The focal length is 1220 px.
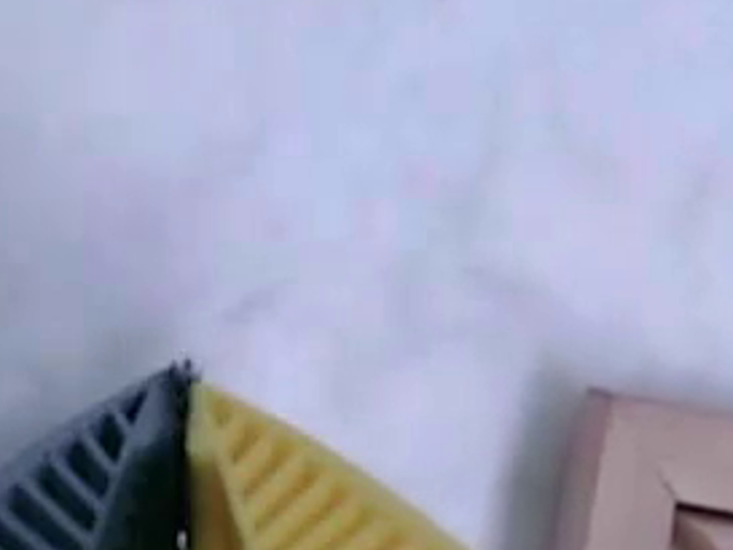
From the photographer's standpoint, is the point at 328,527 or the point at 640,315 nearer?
the point at 328,527

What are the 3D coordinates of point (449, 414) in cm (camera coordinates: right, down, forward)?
(0.8, 1.4, 12.7)

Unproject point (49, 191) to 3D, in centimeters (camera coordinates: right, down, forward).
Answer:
(-3.1, -0.8, 11.8)

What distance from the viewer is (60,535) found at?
0.336 ft

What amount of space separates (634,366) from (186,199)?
0.160ft

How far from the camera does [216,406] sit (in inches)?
4.72

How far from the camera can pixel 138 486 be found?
0.109 m

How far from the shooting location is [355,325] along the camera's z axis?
12.4 centimetres

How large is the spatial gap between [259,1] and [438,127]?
2.2 centimetres

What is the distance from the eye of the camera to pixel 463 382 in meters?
0.127

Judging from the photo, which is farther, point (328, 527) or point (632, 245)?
point (632, 245)

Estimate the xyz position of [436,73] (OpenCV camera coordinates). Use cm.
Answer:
(0.7, -2.0, 12.4)

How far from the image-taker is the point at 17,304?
11.8 centimetres

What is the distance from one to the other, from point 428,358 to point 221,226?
0.025 meters

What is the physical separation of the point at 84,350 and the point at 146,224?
0.014 metres

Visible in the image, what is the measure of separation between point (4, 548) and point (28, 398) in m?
0.022

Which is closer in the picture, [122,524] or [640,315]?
[122,524]

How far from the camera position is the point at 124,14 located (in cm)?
11.8

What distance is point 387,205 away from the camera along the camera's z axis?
12.4cm

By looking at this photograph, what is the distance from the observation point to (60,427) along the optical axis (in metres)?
0.114
